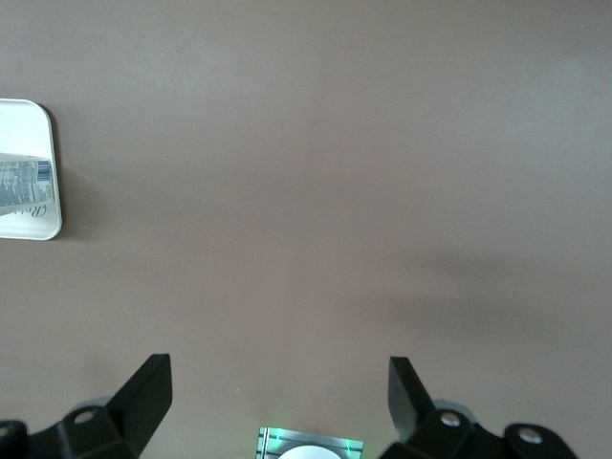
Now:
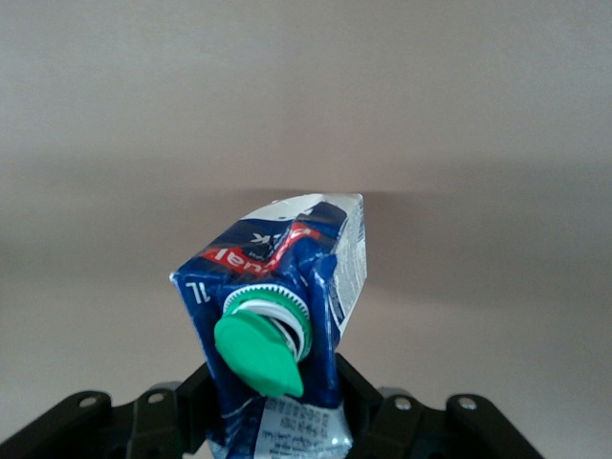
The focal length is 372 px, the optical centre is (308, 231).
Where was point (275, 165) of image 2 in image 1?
[303, 156]
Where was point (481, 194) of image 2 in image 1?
[416, 184]
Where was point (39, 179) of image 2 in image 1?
[150, 149]
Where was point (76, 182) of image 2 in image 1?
[175, 153]
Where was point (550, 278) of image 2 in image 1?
[452, 237]
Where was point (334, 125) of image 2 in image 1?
[339, 136]
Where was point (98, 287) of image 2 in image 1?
[172, 225]
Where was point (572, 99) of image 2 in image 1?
[463, 137]
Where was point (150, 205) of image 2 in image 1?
[221, 172]
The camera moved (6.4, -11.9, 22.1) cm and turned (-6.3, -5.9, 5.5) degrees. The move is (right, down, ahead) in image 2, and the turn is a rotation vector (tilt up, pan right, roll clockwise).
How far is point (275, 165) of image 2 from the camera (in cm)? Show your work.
In image 1: (303, 156)
Lens distortion: small
Without the rotation = (303, 156) rotated by (6.3, 5.9, -5.5) degrees = (332, 111)
Shift in x = 332 − 275 = 57 px
Pixels from centre = 332 − 308 = 24 px
Depth = (focal length × move right − pixels from centre × move ahead) ÷ shift = (372 × 6.4 − 24 × 22.1) ÷ 57 = (2380.8 − 530.4) ÷ 57 = 1850.4 ÷ 57 = 32.5 cm
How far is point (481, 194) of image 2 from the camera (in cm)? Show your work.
In image 1: (416, 184)
Lens distortion: small
Without the rotation = (416, 184) rotated by (6.3, 5.9, -5.5) degrees = (454, 126)
Shift in y = 126 − 194 = -68 px
Pixels from centre = 126 − 231 = -105 px
Depth = (focal length × move down − pixels from centre × move ahead) ÷ shift = (372 × (-11.9) − (-105) × 22.1) ÷ (-68) = (-4426.8 − (-2320.5)) ÷ (-68) = -2106.3 ÷ (-68) = 31.0 cm
